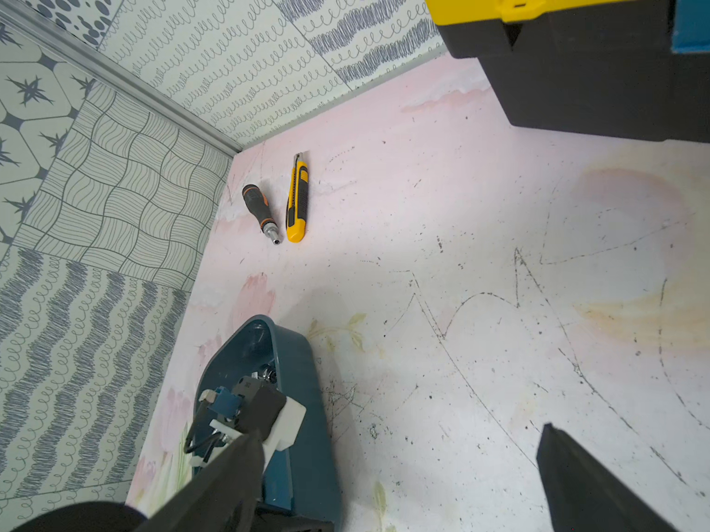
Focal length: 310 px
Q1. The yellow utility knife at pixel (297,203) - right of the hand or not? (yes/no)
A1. No

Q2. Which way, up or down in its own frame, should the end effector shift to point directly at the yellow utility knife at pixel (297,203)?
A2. It's down in the gripper's frame.

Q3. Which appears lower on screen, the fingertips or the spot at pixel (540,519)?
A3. In the picture, the spot at pixel (540,519) appears lower than the fingertips.

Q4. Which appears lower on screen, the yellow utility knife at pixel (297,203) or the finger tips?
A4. In the picture, the finger tips appear lower than the yellow utility knife at pixel (297,203).

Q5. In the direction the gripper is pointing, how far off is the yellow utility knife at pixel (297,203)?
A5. 41.2 cm more.

